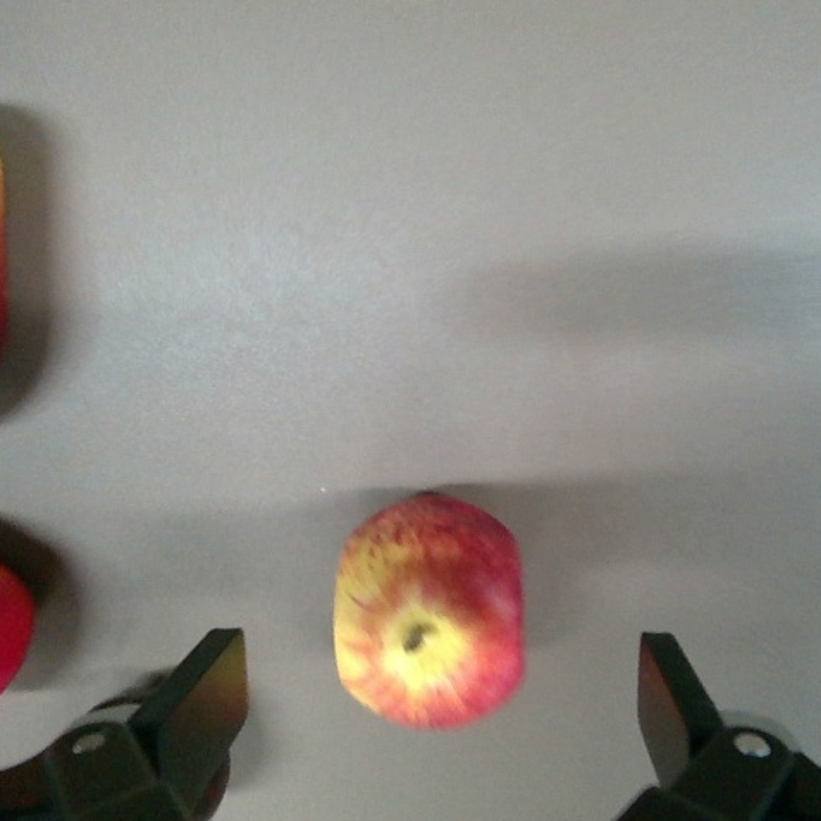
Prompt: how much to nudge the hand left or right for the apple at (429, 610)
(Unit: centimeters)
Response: left: 0.6

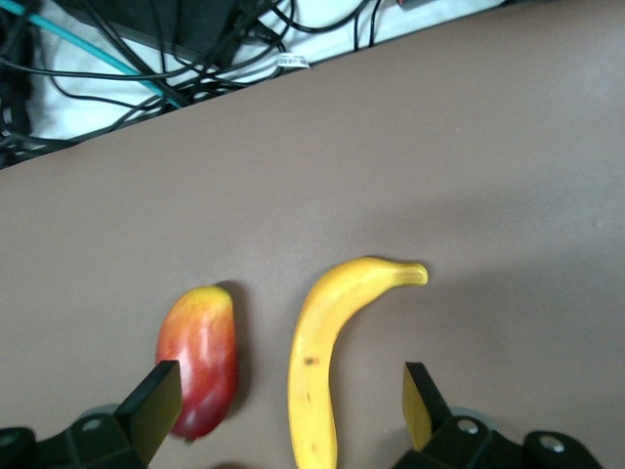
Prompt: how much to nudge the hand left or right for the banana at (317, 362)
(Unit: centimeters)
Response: right: 1.2

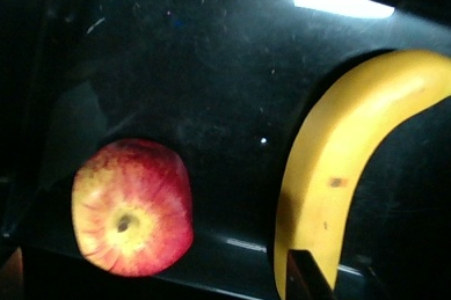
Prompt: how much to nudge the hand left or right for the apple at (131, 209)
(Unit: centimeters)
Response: left: 1.5

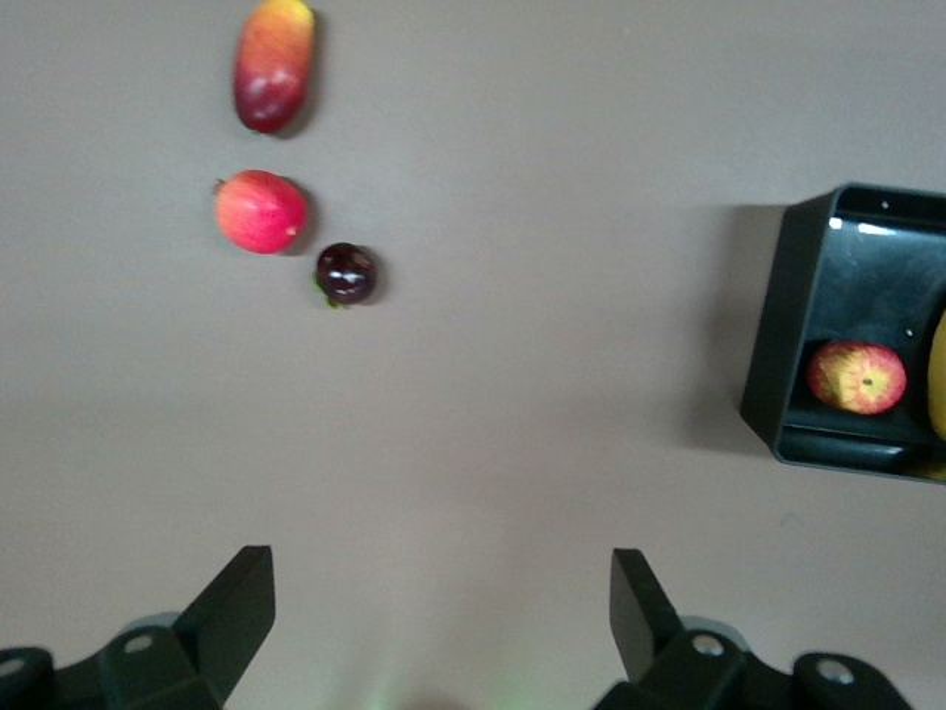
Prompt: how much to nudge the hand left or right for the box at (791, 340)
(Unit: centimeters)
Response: right: 28.5

